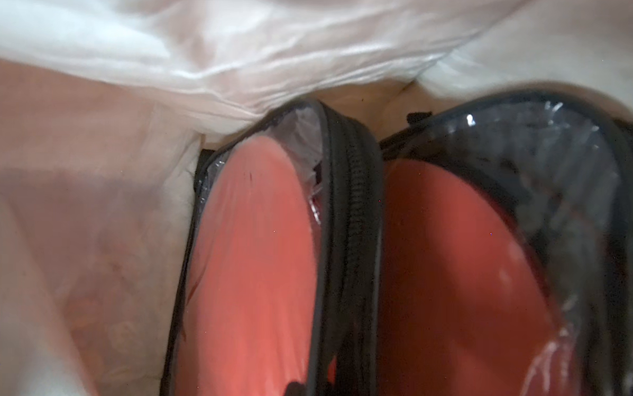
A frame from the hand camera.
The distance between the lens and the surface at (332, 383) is 0.09 meters.
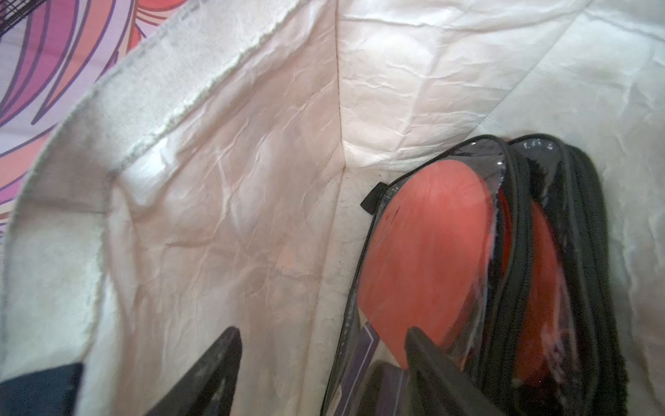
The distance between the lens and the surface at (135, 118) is 0.09 meters.
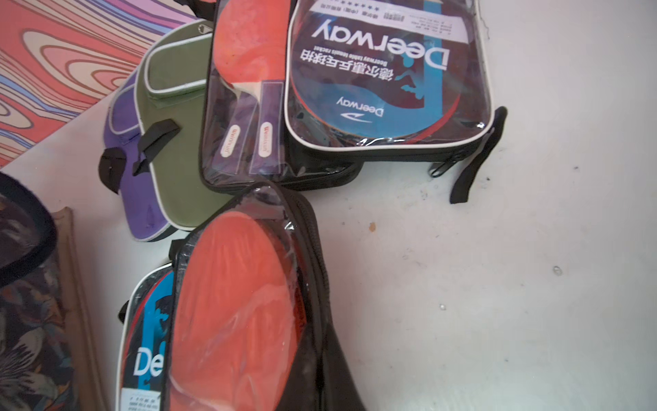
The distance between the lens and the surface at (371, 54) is 0.20 meters.
